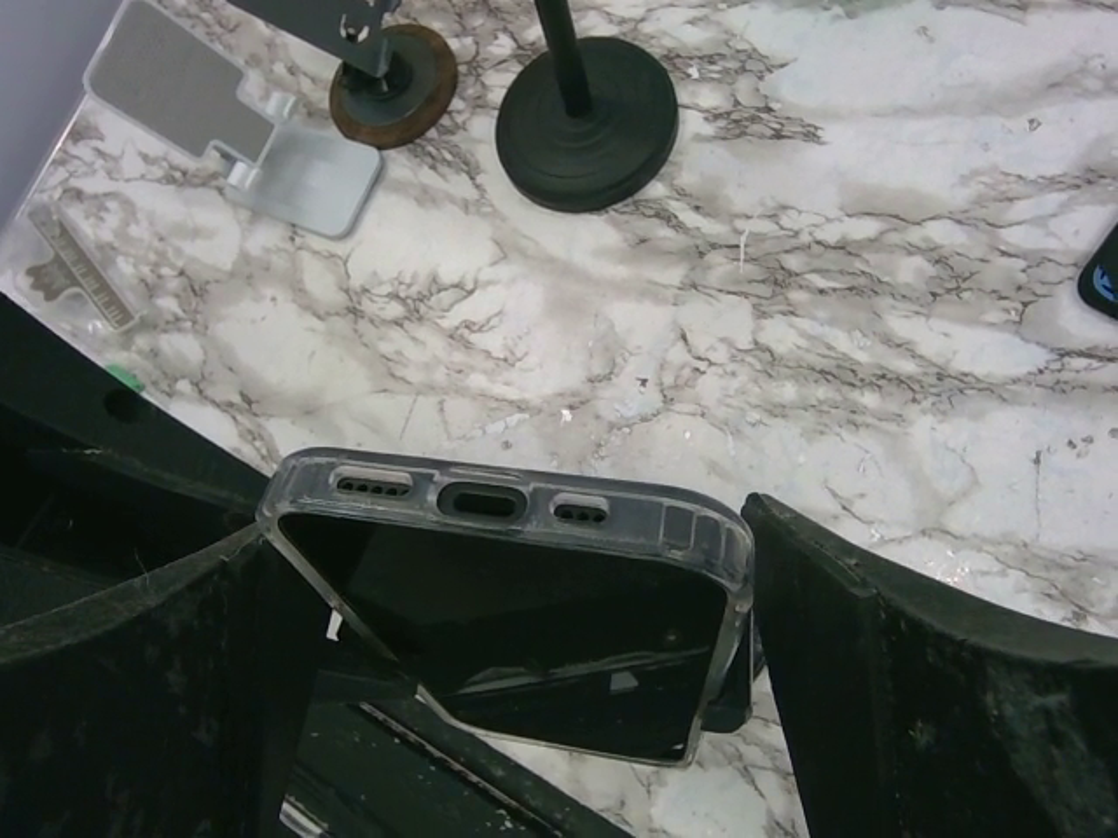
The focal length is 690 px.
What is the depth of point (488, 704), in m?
0.173
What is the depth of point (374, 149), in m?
0.449
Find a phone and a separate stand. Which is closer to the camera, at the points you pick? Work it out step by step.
Phone: pixel (568, 611), depth ≈ 11.3 cm
Separate stand: pixel (587, 121), depth ≈ 39.9 cm
Compare the depths: 11.3 < 39.9
Answer: phone
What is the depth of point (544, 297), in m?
0.404
